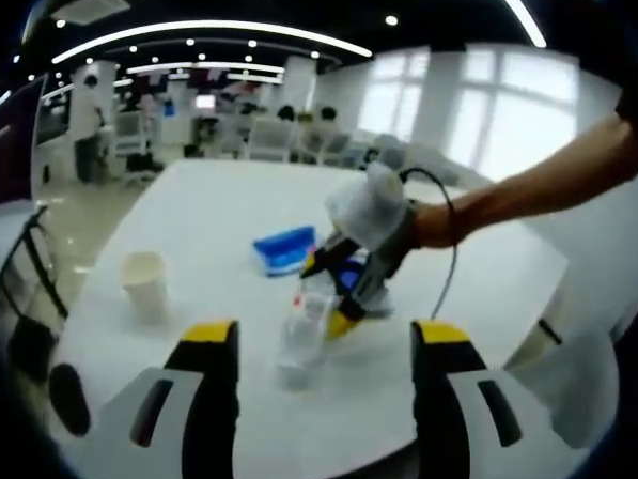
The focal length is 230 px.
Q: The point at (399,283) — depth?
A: Maybe 44.3 centimetres.
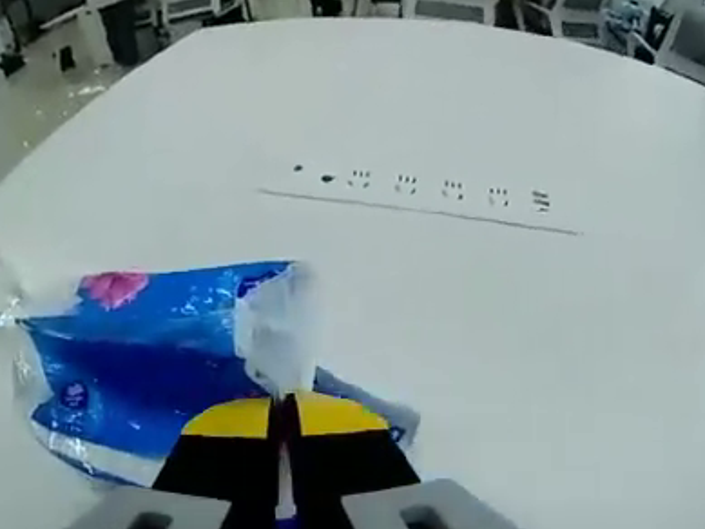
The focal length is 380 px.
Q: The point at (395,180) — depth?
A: Maybe 33.7 centimetres.
